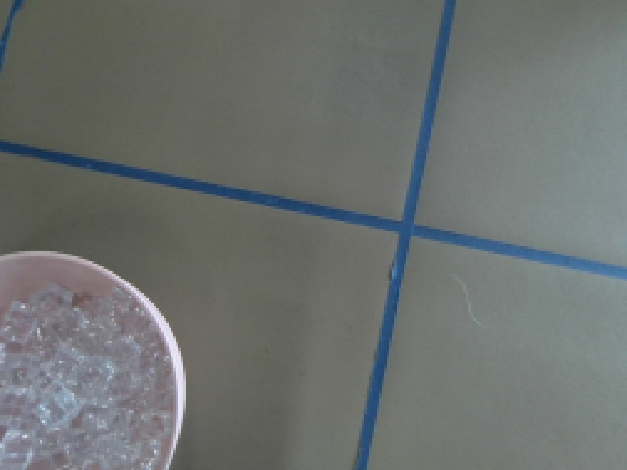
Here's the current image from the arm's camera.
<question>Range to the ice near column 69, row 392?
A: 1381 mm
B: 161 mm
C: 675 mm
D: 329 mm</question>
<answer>D</answer>
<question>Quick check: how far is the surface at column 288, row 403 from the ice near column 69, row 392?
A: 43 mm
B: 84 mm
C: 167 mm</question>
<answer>C</answer>
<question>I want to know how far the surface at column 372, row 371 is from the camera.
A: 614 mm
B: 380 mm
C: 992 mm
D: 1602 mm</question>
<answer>B</answer>
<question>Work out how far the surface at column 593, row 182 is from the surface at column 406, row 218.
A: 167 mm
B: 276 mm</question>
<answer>A</answer>
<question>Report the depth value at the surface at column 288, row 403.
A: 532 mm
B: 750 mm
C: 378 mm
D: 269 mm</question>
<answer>C</answer>
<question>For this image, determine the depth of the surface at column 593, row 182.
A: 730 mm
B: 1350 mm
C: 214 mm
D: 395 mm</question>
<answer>D</answer>
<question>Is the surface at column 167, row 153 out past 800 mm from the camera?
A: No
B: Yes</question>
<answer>A</answer>
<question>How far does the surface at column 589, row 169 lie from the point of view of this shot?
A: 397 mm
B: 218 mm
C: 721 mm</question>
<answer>A</answer>
